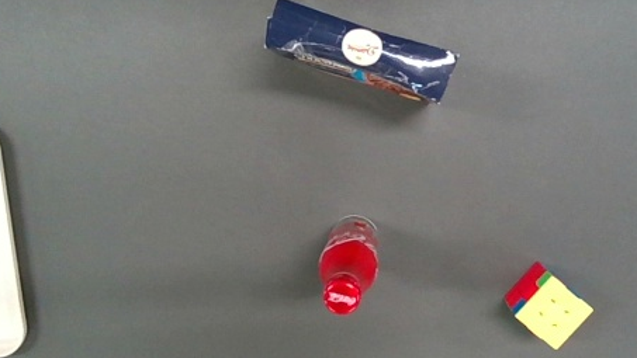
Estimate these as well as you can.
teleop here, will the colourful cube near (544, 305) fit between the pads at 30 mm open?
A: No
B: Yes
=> A
